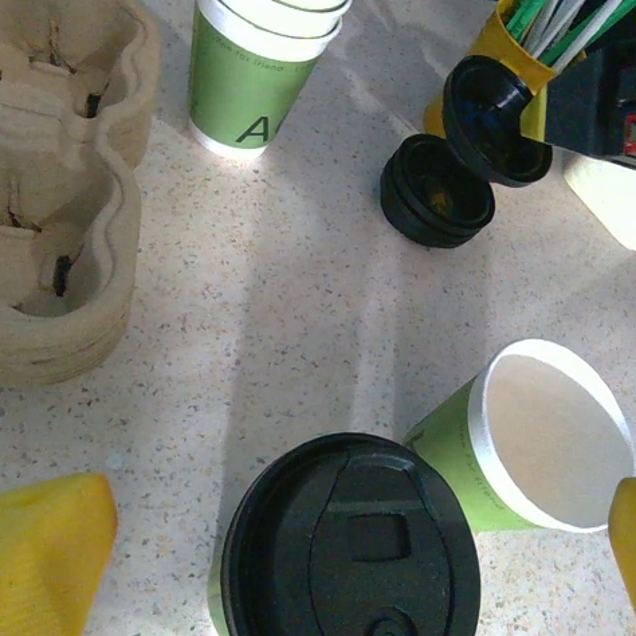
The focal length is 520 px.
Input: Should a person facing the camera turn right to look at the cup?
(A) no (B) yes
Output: A
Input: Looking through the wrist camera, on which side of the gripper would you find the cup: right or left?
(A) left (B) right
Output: B
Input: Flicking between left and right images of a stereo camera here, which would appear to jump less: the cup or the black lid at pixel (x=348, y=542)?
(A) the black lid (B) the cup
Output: B
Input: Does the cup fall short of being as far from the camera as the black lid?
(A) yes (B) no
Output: B
